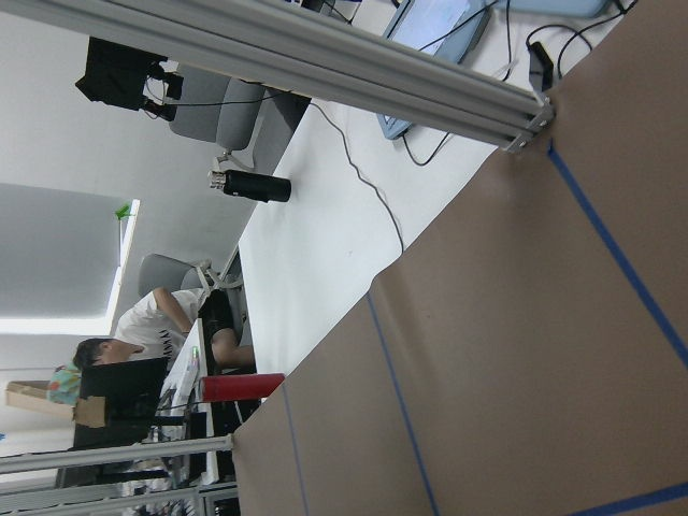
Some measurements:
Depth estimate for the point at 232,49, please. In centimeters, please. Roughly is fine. 39
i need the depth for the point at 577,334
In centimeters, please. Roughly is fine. 51
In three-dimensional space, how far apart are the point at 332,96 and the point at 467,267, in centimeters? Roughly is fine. 31
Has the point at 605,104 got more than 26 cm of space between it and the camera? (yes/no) yes
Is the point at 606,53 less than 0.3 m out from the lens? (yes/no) no
